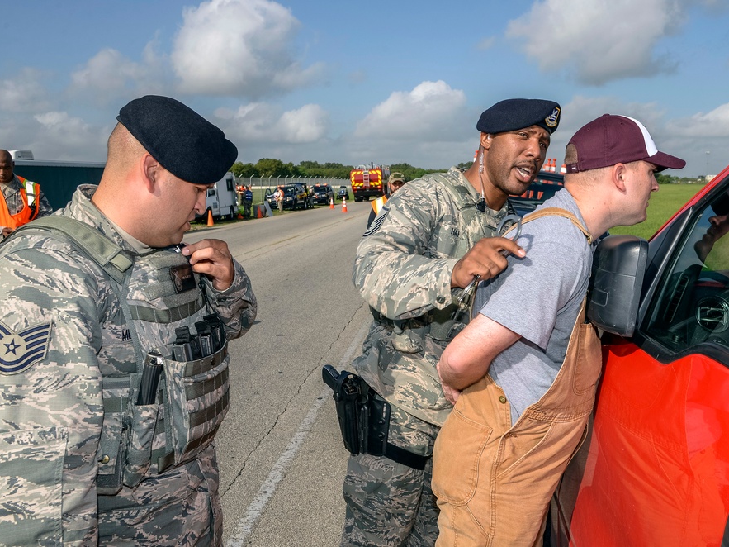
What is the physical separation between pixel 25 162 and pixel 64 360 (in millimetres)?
19146

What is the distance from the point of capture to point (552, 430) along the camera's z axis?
68.6 inches

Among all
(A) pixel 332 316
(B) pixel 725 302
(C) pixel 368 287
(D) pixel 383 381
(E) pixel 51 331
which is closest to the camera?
(E) pixel 51 331

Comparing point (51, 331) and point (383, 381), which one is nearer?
point (51, 331)

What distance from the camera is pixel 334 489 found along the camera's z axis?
3.74 m

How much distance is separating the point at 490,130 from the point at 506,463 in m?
1.38

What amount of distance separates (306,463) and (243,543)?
2.99 feet

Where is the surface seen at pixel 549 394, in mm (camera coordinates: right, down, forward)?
(517, 338, 1682)

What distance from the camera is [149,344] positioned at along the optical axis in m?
1.70

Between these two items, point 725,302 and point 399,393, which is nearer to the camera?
point 725,302

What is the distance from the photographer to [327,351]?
6486mm

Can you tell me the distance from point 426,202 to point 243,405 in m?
3.14

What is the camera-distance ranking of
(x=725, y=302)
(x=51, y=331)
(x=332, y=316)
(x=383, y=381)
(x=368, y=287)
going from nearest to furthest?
(x=51, y=331)
(x=725, y=302)
(x=368, y=287)
(x=383, y=381)
(x=332, y=316)

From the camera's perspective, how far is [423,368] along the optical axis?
7.91 feet

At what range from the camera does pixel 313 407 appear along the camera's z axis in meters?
4.99

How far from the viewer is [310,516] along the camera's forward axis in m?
3.43

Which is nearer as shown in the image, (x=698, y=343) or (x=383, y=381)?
(x=698, y=343)

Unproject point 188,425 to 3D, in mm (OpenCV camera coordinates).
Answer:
(-514, 445, 1755)

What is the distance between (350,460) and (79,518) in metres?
1.28

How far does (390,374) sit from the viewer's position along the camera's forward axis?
245 cm

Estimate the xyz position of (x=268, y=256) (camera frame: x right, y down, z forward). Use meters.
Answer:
(-2.22, -0.39, 13.92)

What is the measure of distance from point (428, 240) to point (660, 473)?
1.28m

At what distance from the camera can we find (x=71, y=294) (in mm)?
1502
